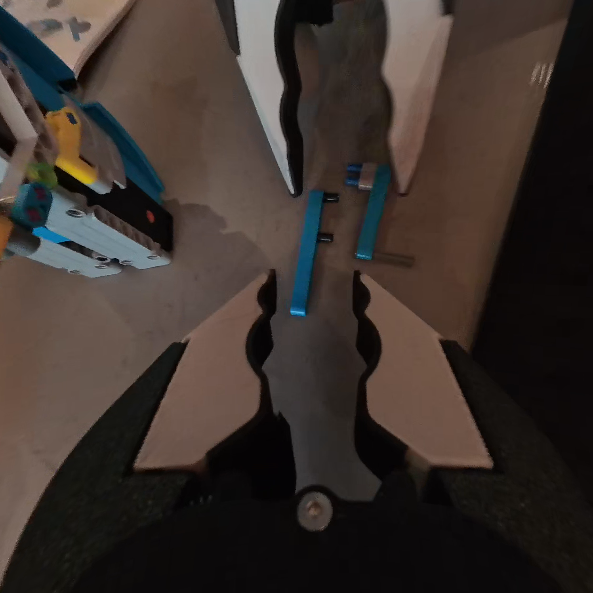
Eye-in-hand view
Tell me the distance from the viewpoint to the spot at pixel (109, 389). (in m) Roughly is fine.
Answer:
0.18 m
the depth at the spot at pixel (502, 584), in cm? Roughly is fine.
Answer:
4 cm
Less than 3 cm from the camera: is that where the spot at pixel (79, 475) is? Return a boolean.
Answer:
False
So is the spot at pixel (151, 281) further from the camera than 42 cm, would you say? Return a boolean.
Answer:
False
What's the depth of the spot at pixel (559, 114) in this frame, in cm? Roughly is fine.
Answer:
15 cm
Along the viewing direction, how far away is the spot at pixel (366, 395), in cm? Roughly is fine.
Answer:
8 cm
